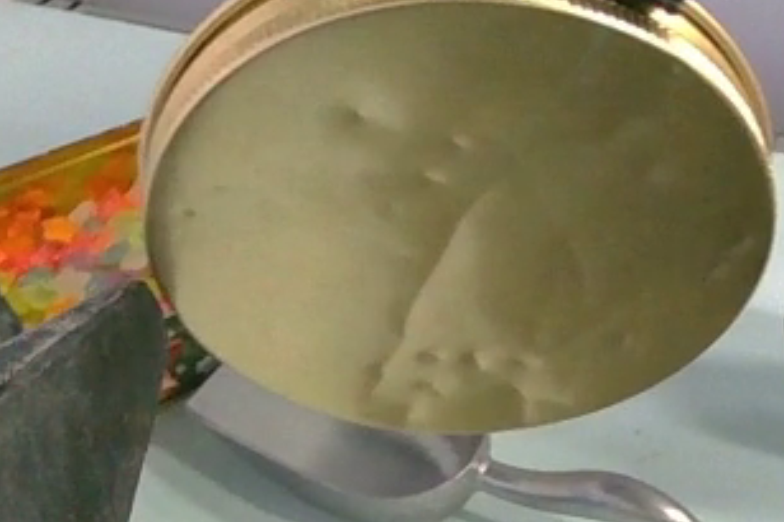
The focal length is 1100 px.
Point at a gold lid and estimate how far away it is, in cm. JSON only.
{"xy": [456, 176], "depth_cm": 13.4}
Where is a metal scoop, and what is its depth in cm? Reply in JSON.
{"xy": [383, 477], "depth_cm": 48.5}
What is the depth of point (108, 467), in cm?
12.9
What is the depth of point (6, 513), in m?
0.102
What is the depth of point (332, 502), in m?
0.470
